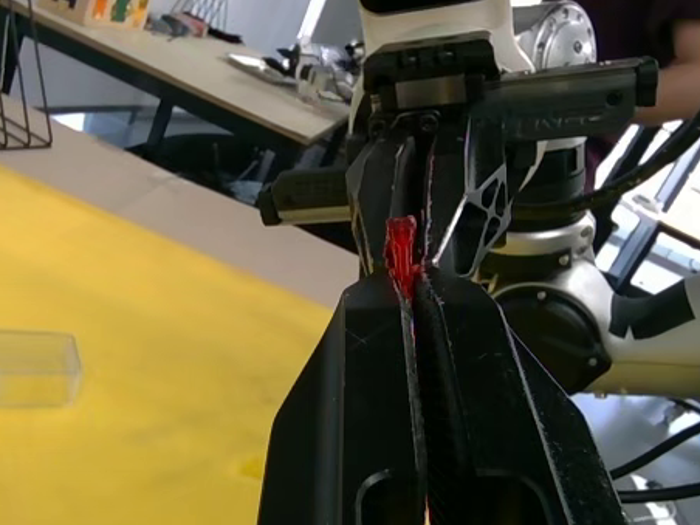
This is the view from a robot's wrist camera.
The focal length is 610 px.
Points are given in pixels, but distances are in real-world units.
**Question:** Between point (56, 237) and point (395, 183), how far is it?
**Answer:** 40.3 cm

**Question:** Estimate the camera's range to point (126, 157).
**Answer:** 72.0 cm

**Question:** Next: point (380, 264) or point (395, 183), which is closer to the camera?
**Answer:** point (380, 264)

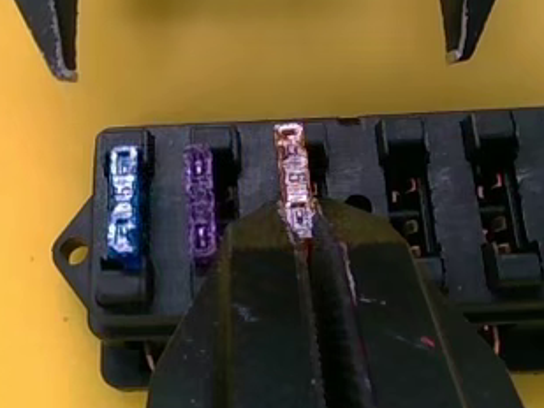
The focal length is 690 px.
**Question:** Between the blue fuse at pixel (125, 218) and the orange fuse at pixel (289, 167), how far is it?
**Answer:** 2.8 cm

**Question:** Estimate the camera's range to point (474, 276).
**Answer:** 11.5 cm

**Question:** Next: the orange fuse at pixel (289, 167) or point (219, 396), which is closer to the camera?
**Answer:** point (219, 396)

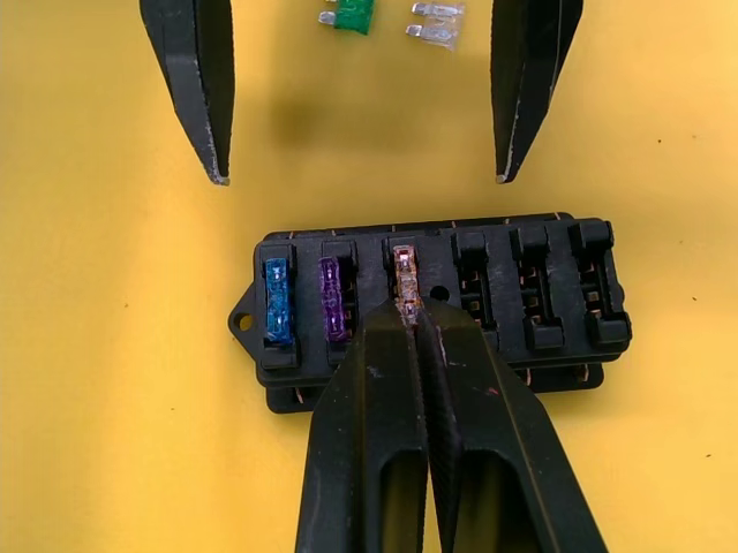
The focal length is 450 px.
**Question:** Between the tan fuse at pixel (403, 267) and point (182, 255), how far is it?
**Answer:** 6.8 cm

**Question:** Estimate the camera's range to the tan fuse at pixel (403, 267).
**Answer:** 10.8 cm

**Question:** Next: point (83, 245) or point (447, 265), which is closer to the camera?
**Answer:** point (447, 265)

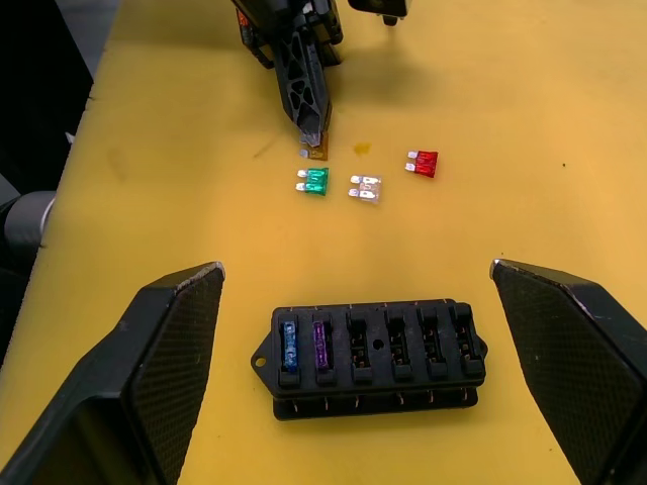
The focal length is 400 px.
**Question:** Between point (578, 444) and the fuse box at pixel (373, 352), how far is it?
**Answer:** 10.1 cm

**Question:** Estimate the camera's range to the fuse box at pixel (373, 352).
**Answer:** 16.9 cm

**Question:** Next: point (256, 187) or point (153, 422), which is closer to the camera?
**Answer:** point (153, 422)

